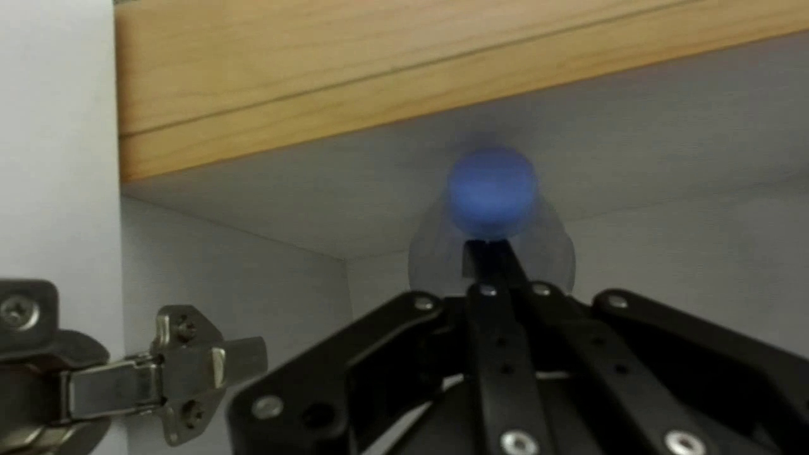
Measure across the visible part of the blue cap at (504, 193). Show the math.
Actual span ≈ 3.2 cm
Opposite edges: (449, 196), (537, 192)
Span in pixels = √((537 − 449)² + (196 − 192)²) = 88 px
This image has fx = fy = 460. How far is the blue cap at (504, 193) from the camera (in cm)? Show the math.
Distance = focal length × actual span / span in pixels = 460 × 3.2 / 88 = 16.7 cm
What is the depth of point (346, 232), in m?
0.292
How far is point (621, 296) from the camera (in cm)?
12.3
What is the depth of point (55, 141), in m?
0.134
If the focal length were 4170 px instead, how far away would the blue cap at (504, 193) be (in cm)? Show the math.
Distance = focal length × actual span / span in pixels = 4170 × 3.2 / 88 = 151.6 cm
